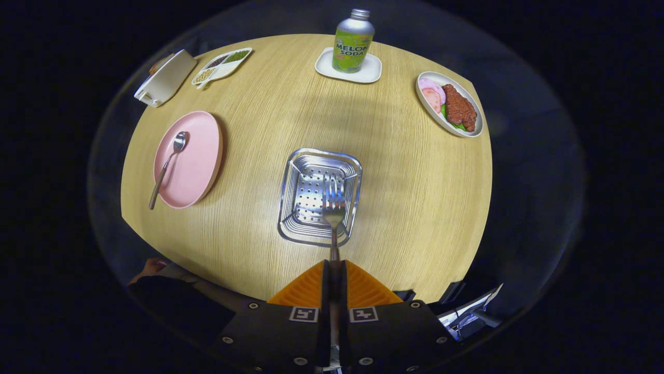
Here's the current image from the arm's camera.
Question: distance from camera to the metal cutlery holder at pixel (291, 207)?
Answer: Somewhere near 25.9 centimetres.

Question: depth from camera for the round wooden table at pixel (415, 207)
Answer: Maybe 27.7 centimetres.

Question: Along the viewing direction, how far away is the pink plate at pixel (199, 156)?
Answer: About 24.2 centimetres from the camera.

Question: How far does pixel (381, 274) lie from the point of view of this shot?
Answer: It's roughly 28.1 centimetres from the lens.

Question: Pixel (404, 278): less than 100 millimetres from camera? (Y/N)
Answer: N.

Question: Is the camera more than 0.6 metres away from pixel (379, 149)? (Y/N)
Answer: N.

